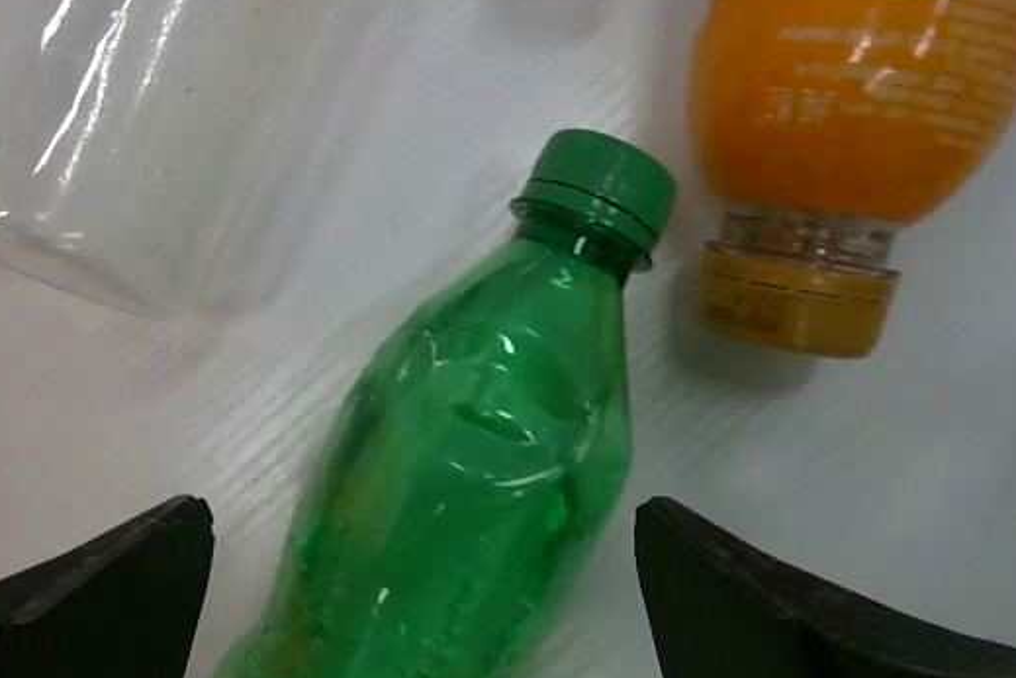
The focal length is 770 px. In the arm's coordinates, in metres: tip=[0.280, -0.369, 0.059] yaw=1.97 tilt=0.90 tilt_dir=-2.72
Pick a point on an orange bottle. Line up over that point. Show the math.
Orange bottle: at (864, 71)
Spot straight below the gripper: (423, 510)
Offset right in the picture ≈ 0.078 m
Offset up in the picture ≈ 0.077 m
Picture right, in the arm's axes = (cos(yaw), sin(yaw)) = (cos(1.97), sin(1.97)) = (-0.389, 0.921)
Picture up, in the arm's axes = (-sin(yaw), cos(yaw)) = (-0.921, -0.389)
Move = offset right × picture right + offset up × picture up = 0.078 × (-0.389, 0.921) + 0.077 × (-0.921, -0.389) = (-0.101, 0.042) m
Goal = tip + move = (0.280, -0.369) + (-0.101, 0.042) = (0.179, -0.327) m
Distance to move = √((-0.101)² + 0.042²) = 0.109 m
Lined up before moving (within 0.02 m)? 0.109 ≥ 0.02, so no
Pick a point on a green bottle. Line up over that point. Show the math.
Green bottle: at (459, 502)
Spot straight below the gripper: (423, 510)
Offset right in the picture ≈ 0.007 m
Offset up in the picture ≈ 0.002 m
Picture right, in the arm's axes = (cos(yaw), sin(yaw)) = (cos(1.97), sin(1.97)) = (-0.389, 0.921)
Picture up, in the arm's axes = (-sin(yaw), cos(yaw)) = (-0.921, -0.389)
Move = offset right × picture right + offset up × picture up = 0.007 × (-0.389, 0.921) + 0.002 × (-0.921, -0.389) = (-0.005, 0.006) m
Goal = tip + move = (0.280, -0.369) + (-0.005, 0.006) = (0.275, -0.363) m
Distance to move = √((-0.005)² + 0.006²) = 0.008 m
Lined up before moving (within 0.02 m)? 0.008 < 0.02, so yes
